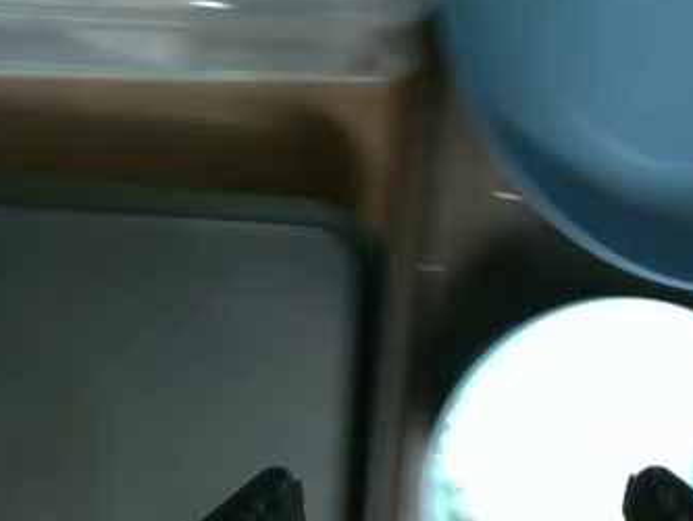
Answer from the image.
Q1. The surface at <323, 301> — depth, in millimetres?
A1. Looks like 242 millimetres.

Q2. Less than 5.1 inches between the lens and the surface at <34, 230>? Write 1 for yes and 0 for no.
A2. 0

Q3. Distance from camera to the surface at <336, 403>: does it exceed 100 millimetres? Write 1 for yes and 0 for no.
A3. 1

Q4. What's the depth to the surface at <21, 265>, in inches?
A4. It's roughly 9.4 inches from the lens.

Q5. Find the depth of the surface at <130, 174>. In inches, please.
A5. About 9.5 inches.

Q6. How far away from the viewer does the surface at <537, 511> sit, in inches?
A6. The surface at <537, 511> sits about 9.5 inches away.

